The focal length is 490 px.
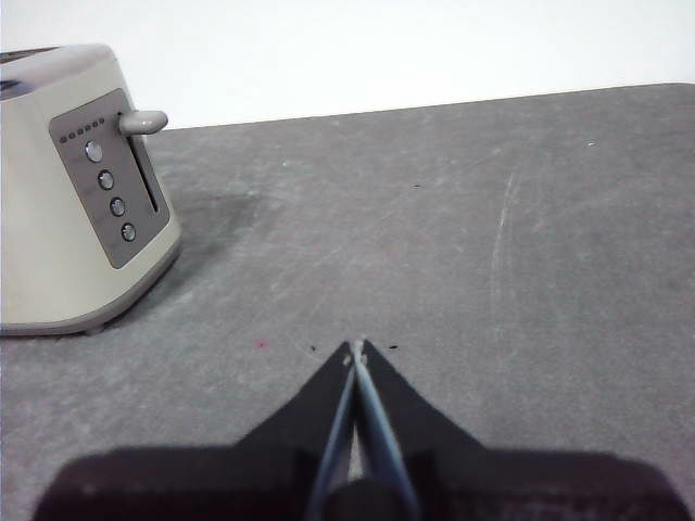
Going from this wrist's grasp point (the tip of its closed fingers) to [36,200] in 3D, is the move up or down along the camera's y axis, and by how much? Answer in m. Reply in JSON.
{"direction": "up", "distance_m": 0.066}

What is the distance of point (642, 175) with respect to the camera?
0.460 meters

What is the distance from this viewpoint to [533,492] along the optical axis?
2.07 inches

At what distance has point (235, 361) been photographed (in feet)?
1.053

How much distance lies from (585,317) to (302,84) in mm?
577

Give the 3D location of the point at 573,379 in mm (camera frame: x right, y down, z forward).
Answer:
(120, 67, 272)

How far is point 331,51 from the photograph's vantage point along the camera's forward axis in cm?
71.4

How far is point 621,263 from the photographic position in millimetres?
352

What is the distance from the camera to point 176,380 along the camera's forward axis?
31.4 centimetres

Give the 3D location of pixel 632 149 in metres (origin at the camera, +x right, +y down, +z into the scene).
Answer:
(0.288, -0.114, 0.514)

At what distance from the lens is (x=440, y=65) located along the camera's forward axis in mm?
706

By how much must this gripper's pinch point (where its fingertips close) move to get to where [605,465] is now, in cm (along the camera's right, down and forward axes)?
(2.7, -0.6, -6.7)

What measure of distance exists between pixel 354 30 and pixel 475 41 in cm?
16.9

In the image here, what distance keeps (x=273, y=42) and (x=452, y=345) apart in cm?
58.3

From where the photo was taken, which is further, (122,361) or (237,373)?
(122,361)

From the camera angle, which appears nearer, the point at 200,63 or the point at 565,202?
the point at 565,202

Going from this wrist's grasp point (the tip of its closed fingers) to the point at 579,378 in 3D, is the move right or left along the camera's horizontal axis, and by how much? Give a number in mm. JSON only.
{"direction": "right", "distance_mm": 122}

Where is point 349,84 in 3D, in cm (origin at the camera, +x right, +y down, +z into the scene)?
(-1.1, -26.3, 73.8)

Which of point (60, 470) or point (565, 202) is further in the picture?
point (565, 202)

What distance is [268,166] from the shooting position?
61.7 cm

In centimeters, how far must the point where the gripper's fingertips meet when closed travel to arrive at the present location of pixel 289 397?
17.9

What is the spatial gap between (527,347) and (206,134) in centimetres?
63.8

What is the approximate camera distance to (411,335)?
319 millimetres

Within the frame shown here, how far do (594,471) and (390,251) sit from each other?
1.166 ft

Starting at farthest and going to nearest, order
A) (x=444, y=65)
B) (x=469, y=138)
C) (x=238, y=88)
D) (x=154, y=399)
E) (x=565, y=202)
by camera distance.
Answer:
(x=238, y=88) → (x=444, y=65) → (x=469, y=138) → (x=565, y=202) → (x=154, y=399)

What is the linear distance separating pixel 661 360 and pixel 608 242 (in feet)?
0.413

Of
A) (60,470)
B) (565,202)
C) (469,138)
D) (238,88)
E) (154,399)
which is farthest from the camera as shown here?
(238,88)
